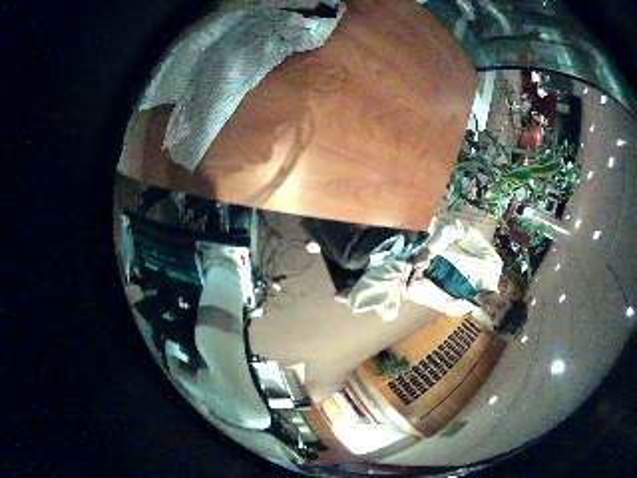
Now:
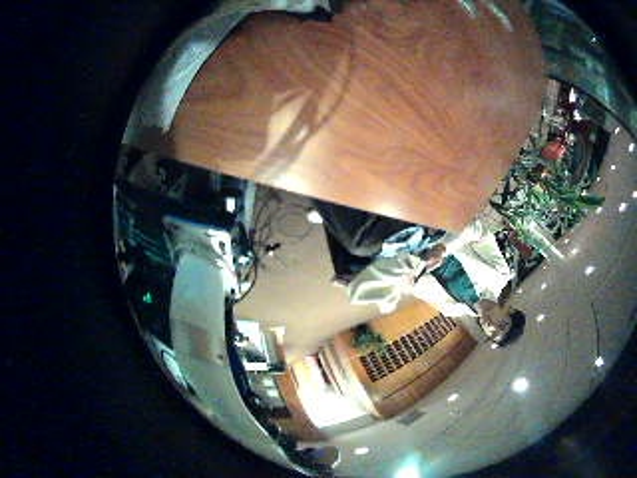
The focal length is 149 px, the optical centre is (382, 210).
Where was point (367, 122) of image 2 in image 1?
[316, 170]
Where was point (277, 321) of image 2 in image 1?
[295, 356]
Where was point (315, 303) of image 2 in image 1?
[330, 334]
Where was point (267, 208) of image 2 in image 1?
[270, 244]
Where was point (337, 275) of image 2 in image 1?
[338, 292]
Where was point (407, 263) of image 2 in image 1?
[394, 269]
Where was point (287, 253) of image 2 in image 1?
[293, 287]
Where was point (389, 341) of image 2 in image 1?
[415, 362]
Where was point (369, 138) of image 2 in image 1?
[319, 177]
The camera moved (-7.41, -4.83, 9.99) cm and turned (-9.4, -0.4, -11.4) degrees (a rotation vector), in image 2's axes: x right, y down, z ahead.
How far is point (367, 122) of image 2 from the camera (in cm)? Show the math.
Same point in image 1: (316, 170)
Lens distortion: too large to triangulate
Estimated depth ≈ 11.1 cm
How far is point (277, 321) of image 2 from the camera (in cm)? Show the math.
Same point in image 1: (295, 356)
Lens distortion: too large to triangulate
Estimated depth ≈ 173.3 cm
